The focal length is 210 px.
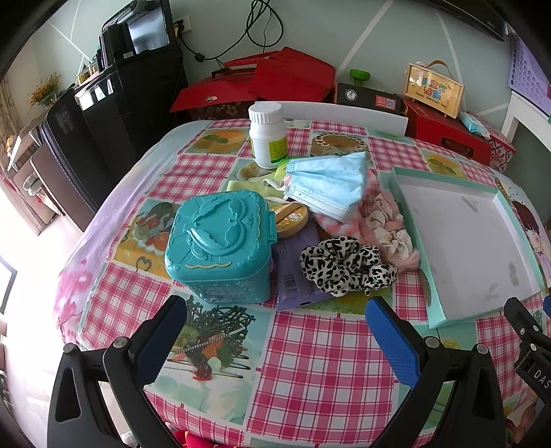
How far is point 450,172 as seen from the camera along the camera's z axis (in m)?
0.31

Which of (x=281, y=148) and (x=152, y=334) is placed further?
(x=281, y=148)

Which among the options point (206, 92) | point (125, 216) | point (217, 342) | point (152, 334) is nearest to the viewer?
point (152, 334)

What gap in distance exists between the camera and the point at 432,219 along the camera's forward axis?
24.1cm

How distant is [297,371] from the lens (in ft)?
0.52

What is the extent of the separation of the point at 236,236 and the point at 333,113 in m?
0.47

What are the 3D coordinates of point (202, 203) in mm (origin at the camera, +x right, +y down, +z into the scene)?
(-60, -28, 169)

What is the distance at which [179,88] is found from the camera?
59.2 centimetres

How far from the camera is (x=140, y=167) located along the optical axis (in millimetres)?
374

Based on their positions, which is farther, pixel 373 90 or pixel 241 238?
pixel 373 90

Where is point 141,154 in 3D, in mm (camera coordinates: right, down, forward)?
(-475, -295, 604)

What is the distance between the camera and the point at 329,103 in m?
0.44

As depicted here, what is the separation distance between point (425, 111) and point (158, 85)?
877mm

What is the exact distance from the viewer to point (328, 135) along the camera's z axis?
387mm

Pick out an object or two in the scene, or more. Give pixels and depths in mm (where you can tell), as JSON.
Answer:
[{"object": "gold tin", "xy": [289, 221], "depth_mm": 213}, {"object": "white bottle", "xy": [269, 134], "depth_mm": 280}, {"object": "blue face mask", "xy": [327, 184], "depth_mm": 201}, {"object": "teal plastic box", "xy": [220, 245], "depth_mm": 139}, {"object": "yellow cloth", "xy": [251, 186]}, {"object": "shallow teal tray", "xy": [434, 310], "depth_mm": 153}]

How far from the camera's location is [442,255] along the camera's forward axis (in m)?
0.21

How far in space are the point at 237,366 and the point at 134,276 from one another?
6.75 inches

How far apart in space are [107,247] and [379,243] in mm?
371
